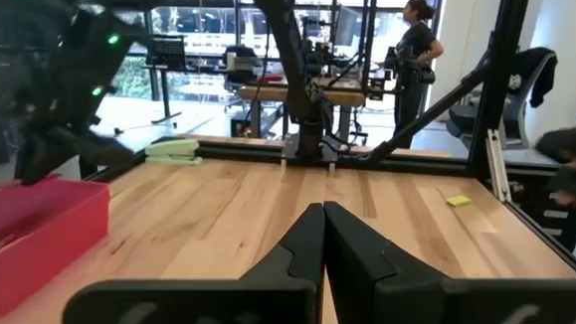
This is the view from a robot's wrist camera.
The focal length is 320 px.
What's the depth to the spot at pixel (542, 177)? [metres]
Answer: About 0.65 meters.
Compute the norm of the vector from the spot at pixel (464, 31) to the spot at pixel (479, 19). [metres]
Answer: Best guess: 0.20 meters.
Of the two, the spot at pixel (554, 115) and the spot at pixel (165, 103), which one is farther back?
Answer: The spot at pixel (165, 103) is further away.
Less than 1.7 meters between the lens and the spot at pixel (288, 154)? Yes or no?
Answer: yes
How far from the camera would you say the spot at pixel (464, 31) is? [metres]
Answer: Maybe 3.86 meters.
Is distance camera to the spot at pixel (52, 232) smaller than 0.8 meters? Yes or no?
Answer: yes
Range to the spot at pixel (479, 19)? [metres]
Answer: I'd say 3.80 meters.
